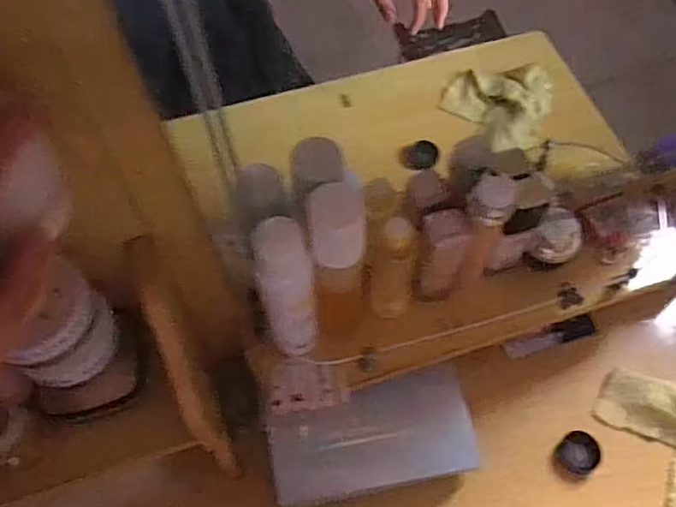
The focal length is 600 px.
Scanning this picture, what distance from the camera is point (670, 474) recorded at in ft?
1.918

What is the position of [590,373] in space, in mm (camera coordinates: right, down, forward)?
(265, 127, 636)

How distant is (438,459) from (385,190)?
269 mm

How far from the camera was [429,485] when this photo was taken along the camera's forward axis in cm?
57.7

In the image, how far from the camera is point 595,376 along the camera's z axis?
0.634m

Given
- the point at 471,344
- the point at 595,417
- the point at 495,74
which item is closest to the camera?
the point at 471,344

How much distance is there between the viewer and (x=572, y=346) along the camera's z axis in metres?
0.650

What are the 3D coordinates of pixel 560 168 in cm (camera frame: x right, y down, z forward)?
(23.2, -8.9, 62.9)

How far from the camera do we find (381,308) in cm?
54.8

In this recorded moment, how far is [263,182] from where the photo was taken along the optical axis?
44.4 cm

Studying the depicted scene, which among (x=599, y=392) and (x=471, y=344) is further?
(x=599, y=392)

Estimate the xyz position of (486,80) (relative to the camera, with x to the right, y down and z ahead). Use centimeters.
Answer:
(20.6, -24.0, 83.8)

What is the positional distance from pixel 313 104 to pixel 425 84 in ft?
0.535

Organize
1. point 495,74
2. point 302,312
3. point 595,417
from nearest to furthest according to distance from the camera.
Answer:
point 302,312 → point 595,417 → point 495,74

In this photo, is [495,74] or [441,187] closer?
[441,187]

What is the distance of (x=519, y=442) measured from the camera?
595mm

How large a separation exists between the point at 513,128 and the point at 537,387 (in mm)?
343

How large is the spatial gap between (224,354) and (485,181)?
1.018ft

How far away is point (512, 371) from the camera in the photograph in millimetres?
636

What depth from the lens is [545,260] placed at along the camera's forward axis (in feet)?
1.851

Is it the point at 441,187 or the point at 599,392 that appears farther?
the point at 599,392

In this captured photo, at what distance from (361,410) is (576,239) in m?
0.259

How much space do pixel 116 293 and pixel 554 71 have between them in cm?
67.9
